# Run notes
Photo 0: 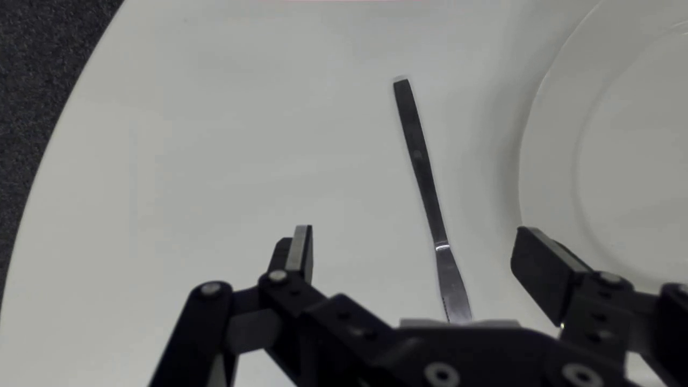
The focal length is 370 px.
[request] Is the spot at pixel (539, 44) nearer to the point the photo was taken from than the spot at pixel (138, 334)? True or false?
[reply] true
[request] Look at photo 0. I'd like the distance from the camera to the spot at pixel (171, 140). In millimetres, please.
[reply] 239mm
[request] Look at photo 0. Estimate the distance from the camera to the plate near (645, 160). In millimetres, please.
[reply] 233mm
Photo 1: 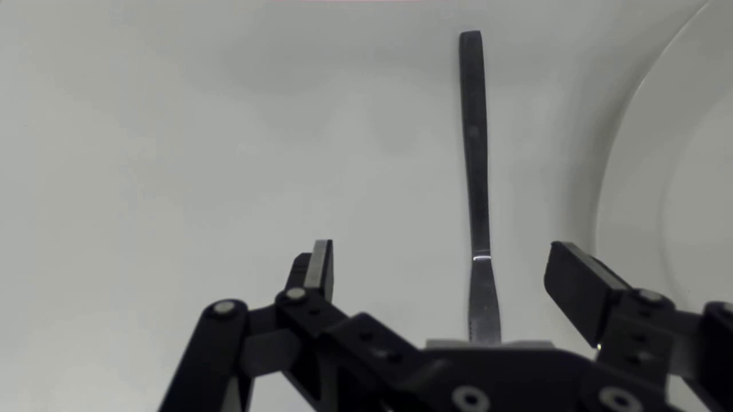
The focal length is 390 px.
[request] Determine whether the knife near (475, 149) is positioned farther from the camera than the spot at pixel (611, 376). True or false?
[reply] true
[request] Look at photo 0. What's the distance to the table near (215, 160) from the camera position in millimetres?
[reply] 241mm
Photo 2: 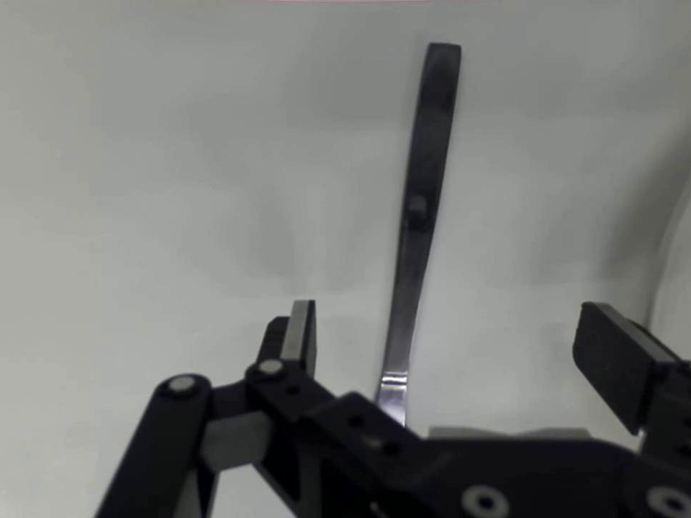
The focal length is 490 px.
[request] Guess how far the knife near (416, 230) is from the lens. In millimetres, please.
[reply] 160mm
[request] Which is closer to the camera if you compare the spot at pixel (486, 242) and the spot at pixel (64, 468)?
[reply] the spot at pixel (486, 242)
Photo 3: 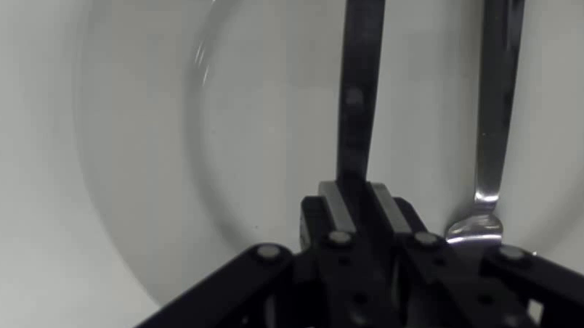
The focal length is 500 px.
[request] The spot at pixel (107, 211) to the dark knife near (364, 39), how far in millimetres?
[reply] 126mm
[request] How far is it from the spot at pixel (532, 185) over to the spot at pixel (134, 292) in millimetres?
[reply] 188mm
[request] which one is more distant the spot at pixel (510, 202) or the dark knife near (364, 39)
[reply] the spot at pixel (510, 202)
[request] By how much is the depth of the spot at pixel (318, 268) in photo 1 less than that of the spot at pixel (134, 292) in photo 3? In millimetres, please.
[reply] 109mm
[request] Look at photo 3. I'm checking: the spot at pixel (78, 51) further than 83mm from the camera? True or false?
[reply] true
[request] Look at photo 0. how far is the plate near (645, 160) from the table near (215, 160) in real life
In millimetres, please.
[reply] 275mm
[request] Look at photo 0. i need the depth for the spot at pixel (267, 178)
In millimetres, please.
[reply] 242mm
